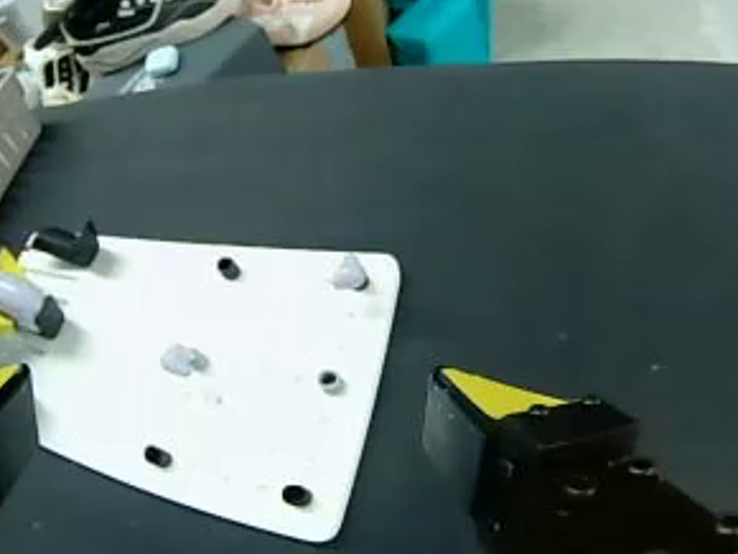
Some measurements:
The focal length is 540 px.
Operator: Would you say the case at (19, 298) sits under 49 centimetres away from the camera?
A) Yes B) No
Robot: A
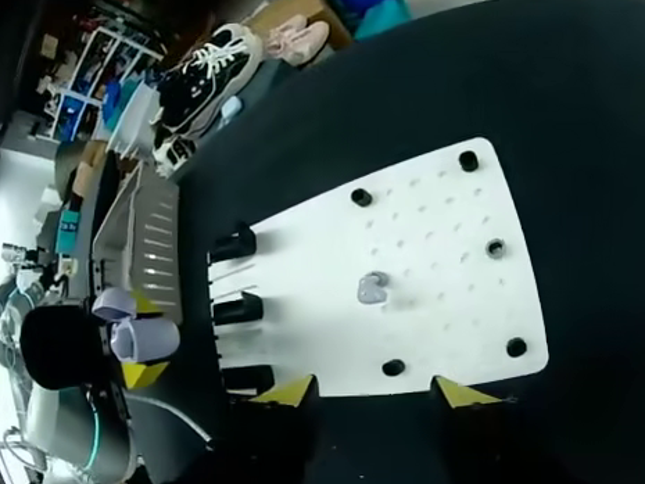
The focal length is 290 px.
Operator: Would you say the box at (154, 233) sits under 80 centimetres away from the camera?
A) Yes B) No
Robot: A
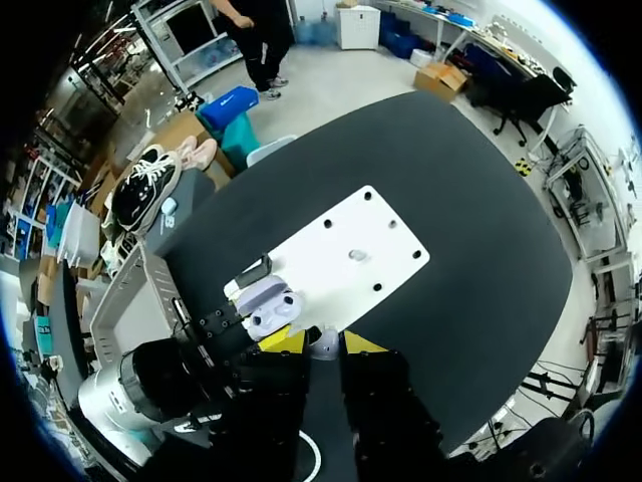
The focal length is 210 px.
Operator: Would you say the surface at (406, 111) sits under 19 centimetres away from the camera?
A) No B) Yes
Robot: A
